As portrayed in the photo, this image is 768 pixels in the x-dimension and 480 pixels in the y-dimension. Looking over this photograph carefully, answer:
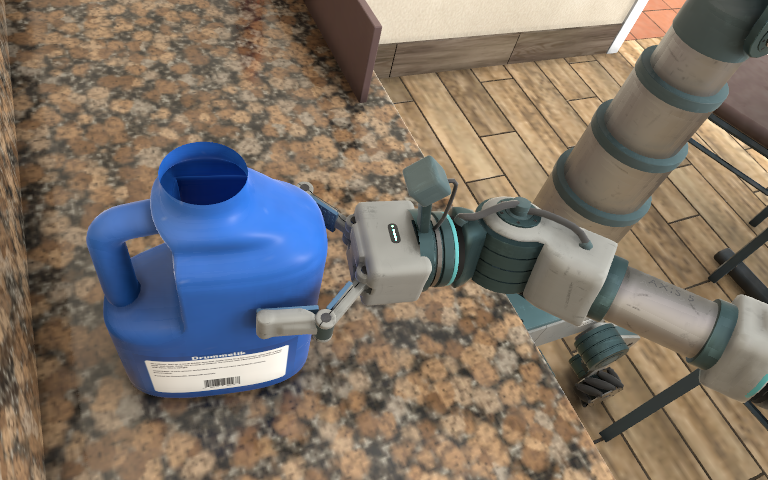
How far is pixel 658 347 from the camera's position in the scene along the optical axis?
5.026ft

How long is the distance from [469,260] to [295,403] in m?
0.21

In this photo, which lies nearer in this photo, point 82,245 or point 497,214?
point 497,214

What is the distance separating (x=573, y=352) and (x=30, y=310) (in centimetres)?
128.3

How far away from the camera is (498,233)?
450 mm

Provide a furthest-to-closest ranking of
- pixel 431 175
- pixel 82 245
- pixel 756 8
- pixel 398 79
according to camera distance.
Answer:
pixel 398 79, pixel 756 8, pixel 82 245, pixel 431 175

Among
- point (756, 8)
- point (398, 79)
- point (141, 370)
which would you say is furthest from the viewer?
point (398, 79)

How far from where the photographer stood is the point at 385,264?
0.42 metres

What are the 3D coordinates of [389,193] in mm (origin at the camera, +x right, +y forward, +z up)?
(7, 702, 58)

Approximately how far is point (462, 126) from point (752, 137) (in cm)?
84.6

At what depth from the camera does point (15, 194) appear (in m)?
0.57

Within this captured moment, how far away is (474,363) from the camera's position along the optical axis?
1.913 ft

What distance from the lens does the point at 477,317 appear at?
0.62 metres

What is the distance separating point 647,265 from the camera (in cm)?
170.6

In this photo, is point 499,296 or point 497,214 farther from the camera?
point 499,296

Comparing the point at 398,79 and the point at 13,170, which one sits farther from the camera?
the point at 398,79

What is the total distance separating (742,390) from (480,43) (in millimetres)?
1842

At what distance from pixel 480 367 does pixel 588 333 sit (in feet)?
2.02

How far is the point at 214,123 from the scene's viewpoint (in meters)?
0.72

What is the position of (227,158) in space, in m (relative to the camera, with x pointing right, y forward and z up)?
(-0.102, 0.366, 0.053)

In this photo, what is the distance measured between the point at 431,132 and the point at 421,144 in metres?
0.07

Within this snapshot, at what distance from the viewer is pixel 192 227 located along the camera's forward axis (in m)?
0.34

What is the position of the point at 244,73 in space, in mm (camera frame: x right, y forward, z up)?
(-196, 784, 233)
